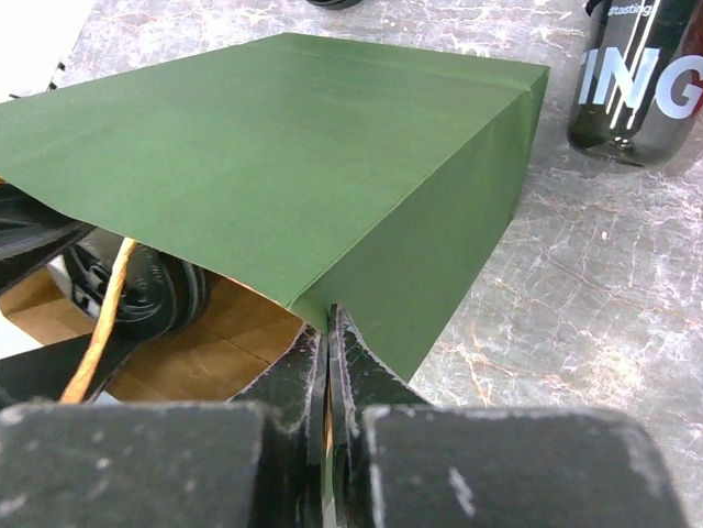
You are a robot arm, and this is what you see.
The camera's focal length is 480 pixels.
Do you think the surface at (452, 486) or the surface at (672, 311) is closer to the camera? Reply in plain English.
Between the surface at (452, 486) and the surface at (672, 311), the lens is nearest to the surface at (452, 486).
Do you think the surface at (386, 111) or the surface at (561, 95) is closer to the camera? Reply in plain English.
Between the surface at (386, 111) and the surface at (561, 95), the lens is nearest to the surface at (386, 111).
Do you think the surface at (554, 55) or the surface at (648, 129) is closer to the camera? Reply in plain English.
Between the surface at (554, 55) and the surface at (648, 129), the lens is nearest to the surface at (648, 129).
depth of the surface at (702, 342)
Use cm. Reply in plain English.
The surface at (702, 342) appears at a camera distance of 31.2 cm.
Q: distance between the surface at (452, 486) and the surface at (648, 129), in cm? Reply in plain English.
The surface at (648, 129) lies at a distance from the surface at (452, 486) of about 31.0 cm.
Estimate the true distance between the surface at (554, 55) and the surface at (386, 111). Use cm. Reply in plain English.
The segment joining the surface at (554, 55) and the surface at (386, 111) has a length of 20.5 cm.
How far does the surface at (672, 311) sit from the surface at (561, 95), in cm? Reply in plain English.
A straight line from the surface at (561, 95) to the surface at (672, 311) would be 17.0 cm long.
